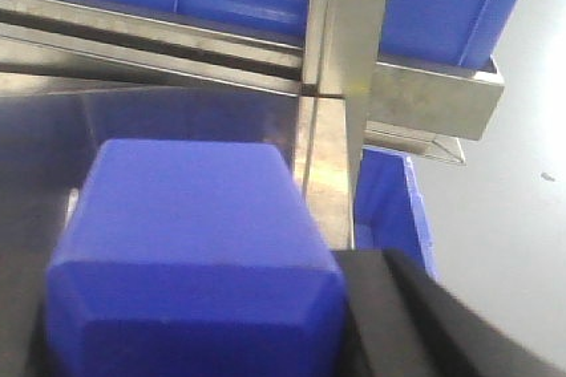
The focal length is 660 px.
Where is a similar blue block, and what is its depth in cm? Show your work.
Location: (195, 286)
Opposite edges: (48, 299), (343, 299)
Span in pixels = 343 - 48 = 295 px
Physical span ≈ 4.2 cm
Distance from the camera = focal length · physical span / span in pixels = 660 · 4.2 / 295 = 9.4 cm
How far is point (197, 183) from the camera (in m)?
0.123
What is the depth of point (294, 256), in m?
0.095
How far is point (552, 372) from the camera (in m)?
0.079
